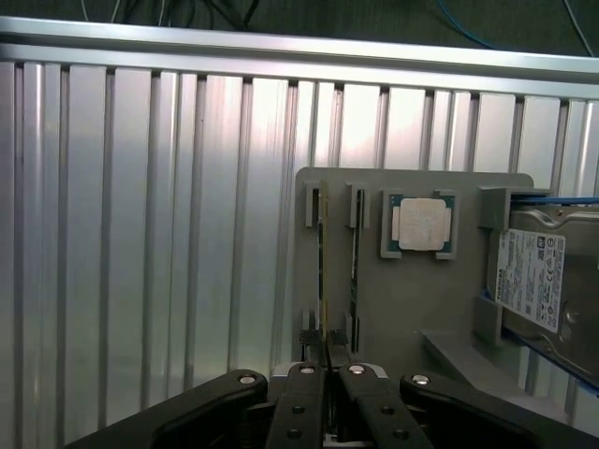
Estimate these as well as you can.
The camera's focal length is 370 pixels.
camera range to the spot at (303,308) ... 12.7 in
depth at the spot at (114,432) ... 2.9 in
estimated depth of the spot at (288,332) ... 13.2 in
the spot at (591,357) depth from viewpoint ... 8.0 in
the spot at (172,181) camera distance ... 12.8 in
camera range to the spot at (208,197) ... 12.8 in
3D distance between the spot at (208,197) and the spot at (114,432) ... 10.4 in
